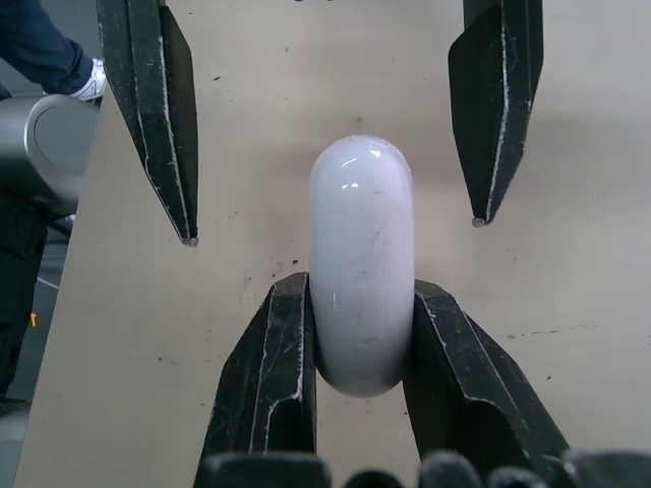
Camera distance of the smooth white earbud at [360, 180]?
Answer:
I'd estimate 2.8 inches.
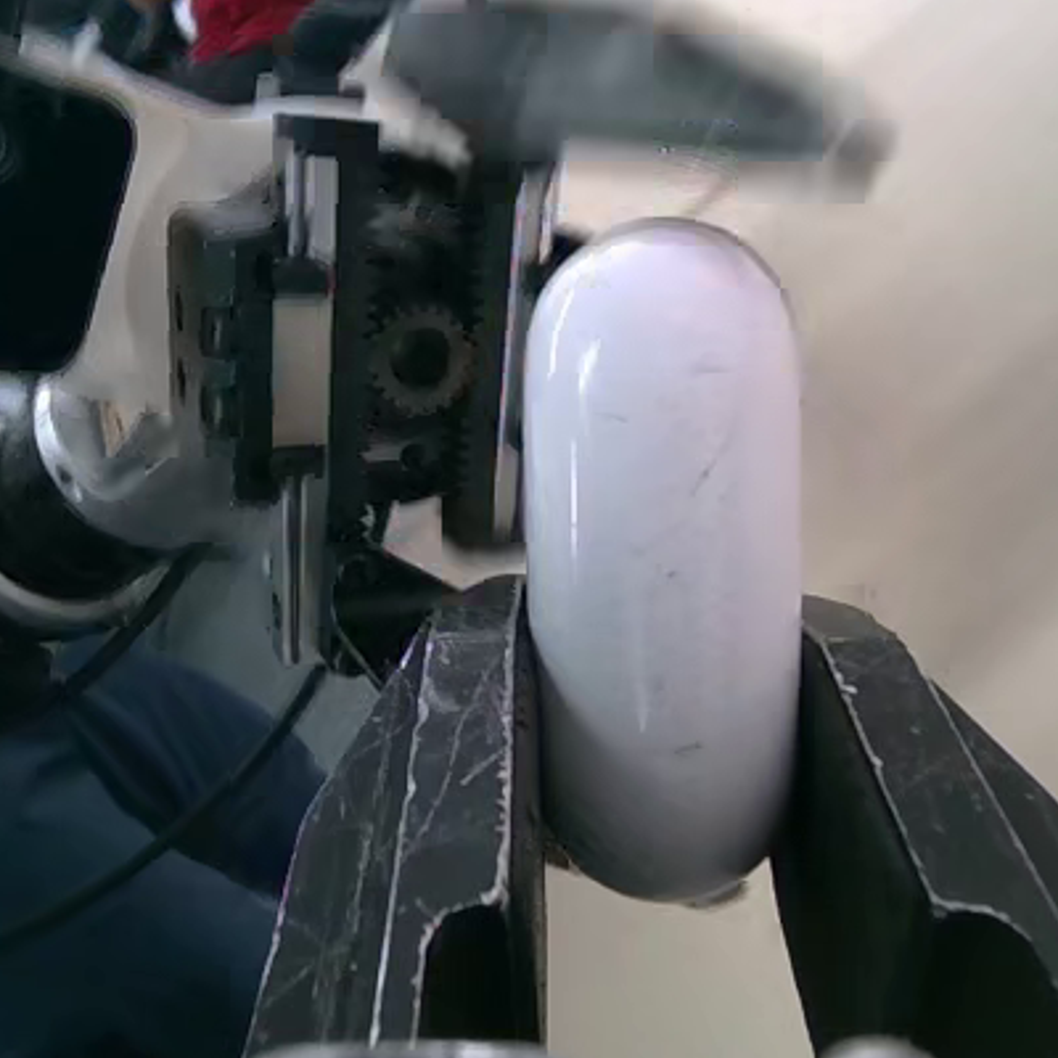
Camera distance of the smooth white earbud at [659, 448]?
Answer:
I'd estimate 2.8 inches.
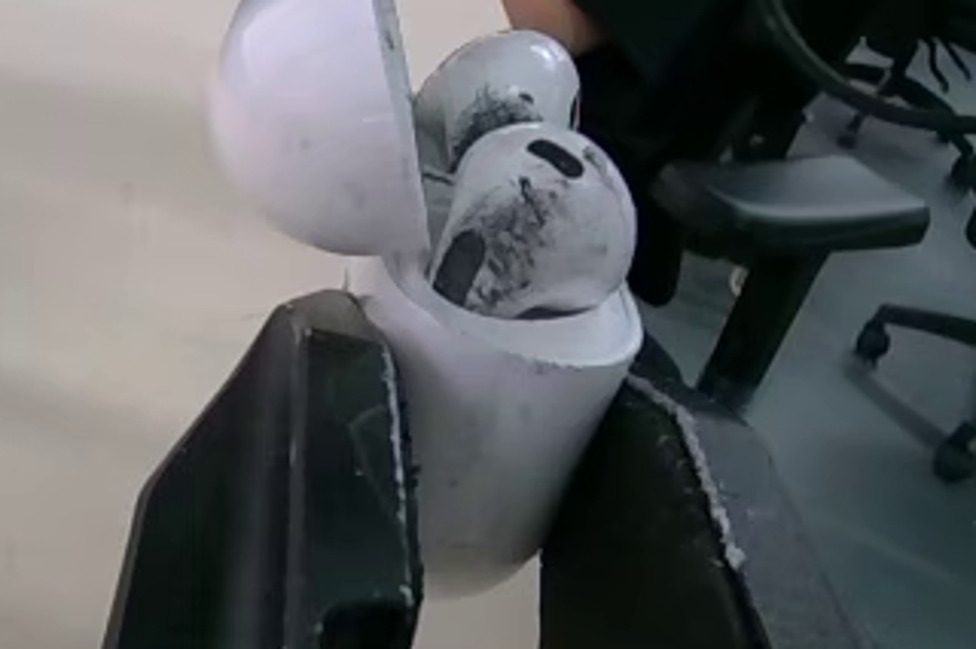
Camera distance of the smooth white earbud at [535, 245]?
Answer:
I'd estimate 3.0 inches.
